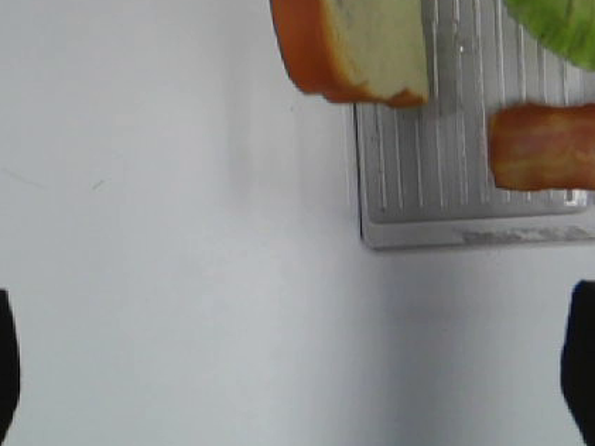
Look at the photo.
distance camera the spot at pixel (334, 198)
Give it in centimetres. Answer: approximately 38.0 centimetres
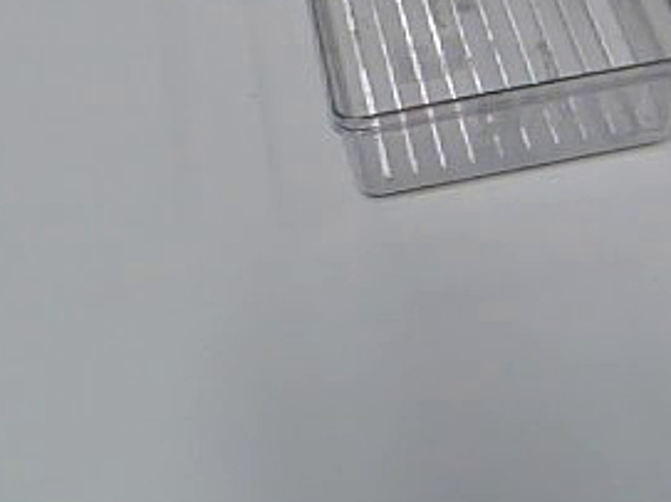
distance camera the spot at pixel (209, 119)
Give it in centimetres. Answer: approximately 49.3 centimetres
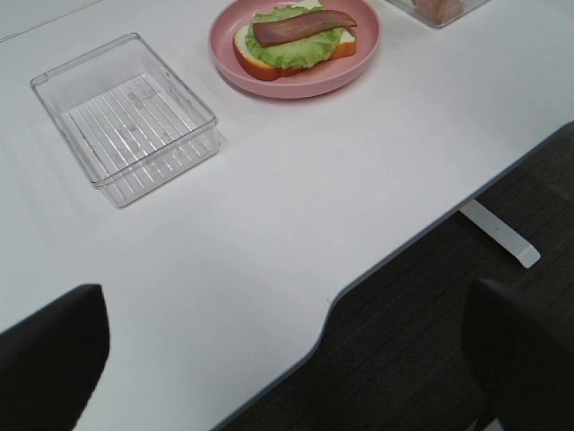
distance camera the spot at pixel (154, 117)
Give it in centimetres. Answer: approximately 51.6 centimetres
